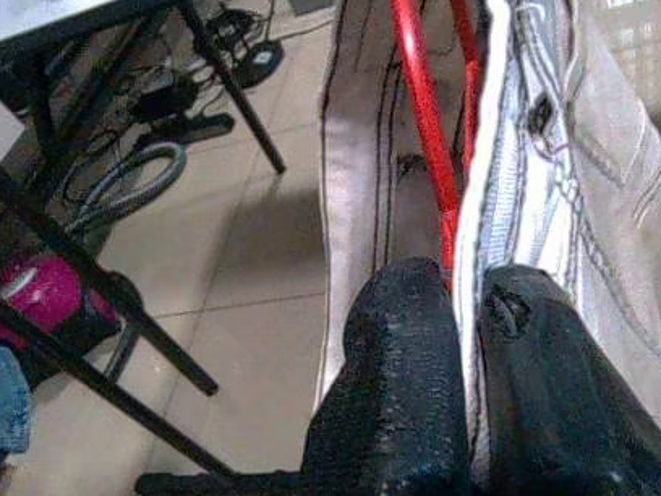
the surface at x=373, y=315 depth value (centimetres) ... 7.4
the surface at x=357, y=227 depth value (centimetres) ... 14.8
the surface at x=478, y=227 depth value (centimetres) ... 8.6
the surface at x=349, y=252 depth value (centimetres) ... 14.8
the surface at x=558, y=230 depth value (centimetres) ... 10.1
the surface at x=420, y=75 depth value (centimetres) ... 8.8
